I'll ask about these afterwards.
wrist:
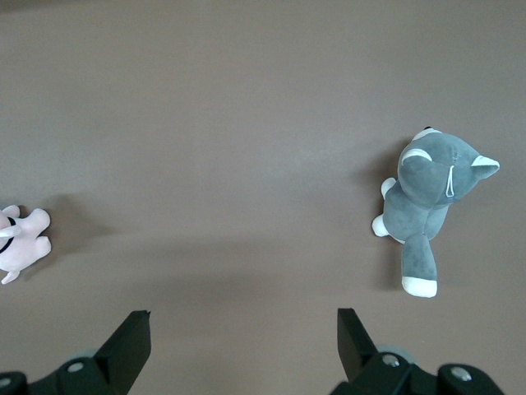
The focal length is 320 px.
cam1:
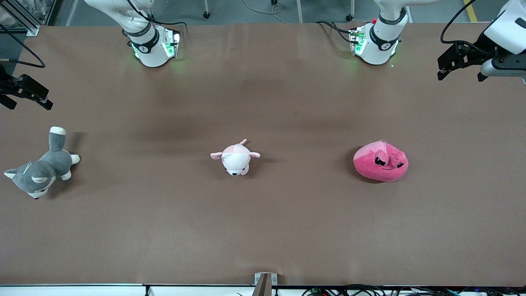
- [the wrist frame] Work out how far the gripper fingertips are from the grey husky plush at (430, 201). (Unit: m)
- Around 0.423 meters.
